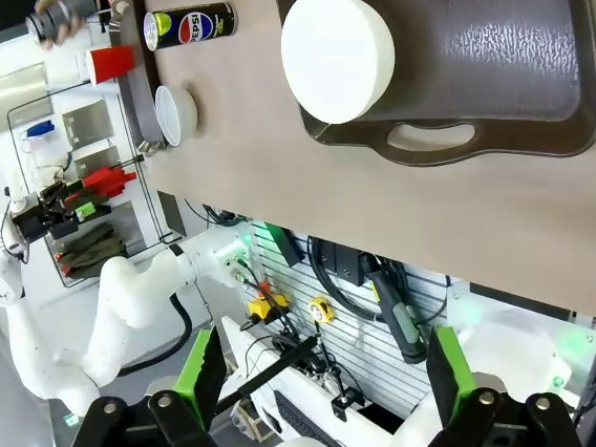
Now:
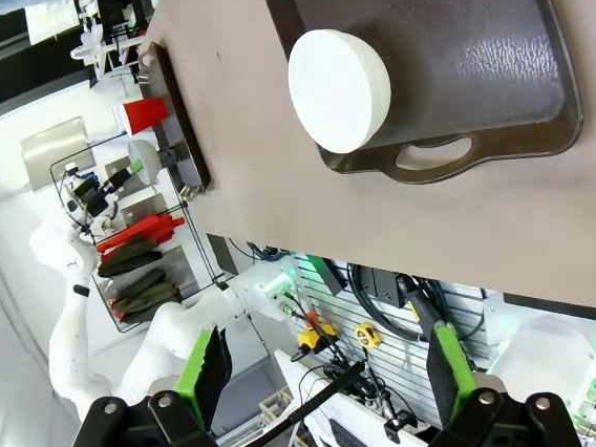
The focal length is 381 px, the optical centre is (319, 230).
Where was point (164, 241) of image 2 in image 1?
[114, 196]
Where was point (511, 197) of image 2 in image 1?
[506, 192]
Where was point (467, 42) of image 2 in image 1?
[486, 28]
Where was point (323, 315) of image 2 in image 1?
[276, 285]
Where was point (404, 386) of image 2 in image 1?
[354, 364]
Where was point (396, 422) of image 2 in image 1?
[344, 399]
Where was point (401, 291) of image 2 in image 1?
[362, 269]
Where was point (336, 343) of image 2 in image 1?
[287, 315]
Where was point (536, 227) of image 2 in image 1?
[528, 225]
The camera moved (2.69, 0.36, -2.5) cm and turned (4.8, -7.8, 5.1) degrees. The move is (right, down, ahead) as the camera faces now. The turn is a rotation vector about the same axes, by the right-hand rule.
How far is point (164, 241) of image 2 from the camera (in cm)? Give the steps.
Match in image 1: (114, 196)
Lens distortion: too large to triangulate
Depth by eye: about 416.9 cm
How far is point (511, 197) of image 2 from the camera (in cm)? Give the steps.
Match in image 1: (506, 192)
Lens distortion: too large to triangulate
Depth by eye: about 28.1 cm
